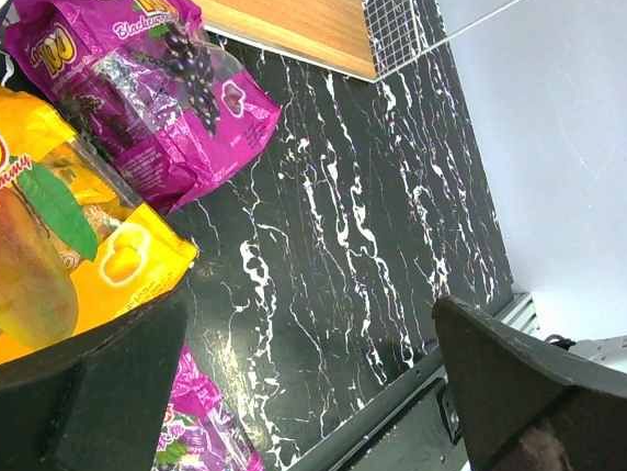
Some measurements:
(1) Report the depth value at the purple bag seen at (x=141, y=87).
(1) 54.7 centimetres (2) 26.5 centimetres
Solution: (2) 26.5 centimetres
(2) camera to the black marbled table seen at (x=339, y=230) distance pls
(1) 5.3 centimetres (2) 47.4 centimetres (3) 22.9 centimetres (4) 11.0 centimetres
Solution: (2) 47.4 centimetres
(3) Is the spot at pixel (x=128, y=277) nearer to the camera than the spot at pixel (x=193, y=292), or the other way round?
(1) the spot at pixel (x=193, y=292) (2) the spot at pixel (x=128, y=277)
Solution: (2) the spot at pixel (x=128, y=277)
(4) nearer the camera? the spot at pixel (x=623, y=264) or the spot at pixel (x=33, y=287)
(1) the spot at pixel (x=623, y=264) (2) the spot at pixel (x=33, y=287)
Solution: (2) the spot at pixel (x=33, y=287)
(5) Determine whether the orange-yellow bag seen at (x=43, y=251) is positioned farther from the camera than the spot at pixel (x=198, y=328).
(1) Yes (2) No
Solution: (2) No
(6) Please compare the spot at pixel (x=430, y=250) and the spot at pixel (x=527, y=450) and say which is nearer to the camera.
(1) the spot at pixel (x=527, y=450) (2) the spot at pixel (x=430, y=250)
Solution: (1) the spot at pixel (x=527, y=450)
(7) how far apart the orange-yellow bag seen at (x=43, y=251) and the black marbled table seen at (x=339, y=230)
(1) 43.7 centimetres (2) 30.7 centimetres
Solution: (2) 30.7 centimetres
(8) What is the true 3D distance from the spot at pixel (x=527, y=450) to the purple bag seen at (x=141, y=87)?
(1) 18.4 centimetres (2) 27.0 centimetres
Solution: (2) 27.0 centimetres
